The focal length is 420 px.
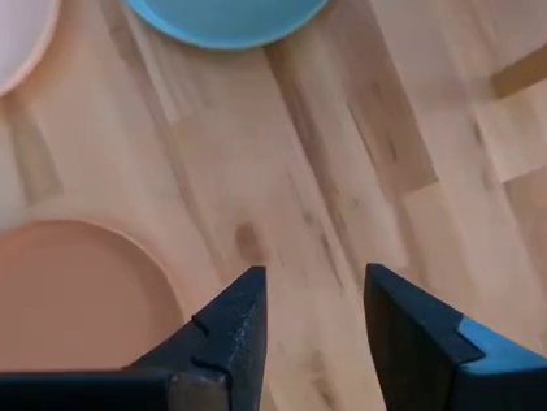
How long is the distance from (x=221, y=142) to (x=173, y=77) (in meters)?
0.062

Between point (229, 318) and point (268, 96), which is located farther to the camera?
point (268, 96)

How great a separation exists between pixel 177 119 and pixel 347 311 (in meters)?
0.197

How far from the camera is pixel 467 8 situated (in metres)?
0.318

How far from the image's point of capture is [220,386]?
0.168 ft

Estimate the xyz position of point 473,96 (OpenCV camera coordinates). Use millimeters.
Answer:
(153, -83, 319)

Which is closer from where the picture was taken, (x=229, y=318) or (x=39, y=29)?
(x=229, y=318)

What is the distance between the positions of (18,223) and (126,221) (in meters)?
0.085

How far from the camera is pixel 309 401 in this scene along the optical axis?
32.5 cm

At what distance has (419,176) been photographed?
32.1cm

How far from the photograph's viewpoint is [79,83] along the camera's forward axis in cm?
32.6

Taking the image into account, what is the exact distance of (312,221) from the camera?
1.060ft

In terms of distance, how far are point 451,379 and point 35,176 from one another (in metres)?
0.343

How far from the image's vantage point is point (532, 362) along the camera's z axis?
6.0 cm

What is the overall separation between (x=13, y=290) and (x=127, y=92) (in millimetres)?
177

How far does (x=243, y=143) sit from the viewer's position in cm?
32.3

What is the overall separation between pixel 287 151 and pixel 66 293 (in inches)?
7.99

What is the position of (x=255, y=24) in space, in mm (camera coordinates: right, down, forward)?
(-14, -137, 320)

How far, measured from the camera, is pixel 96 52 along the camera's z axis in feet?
1.067

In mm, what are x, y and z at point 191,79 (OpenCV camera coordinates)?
(-62, -96, 324)
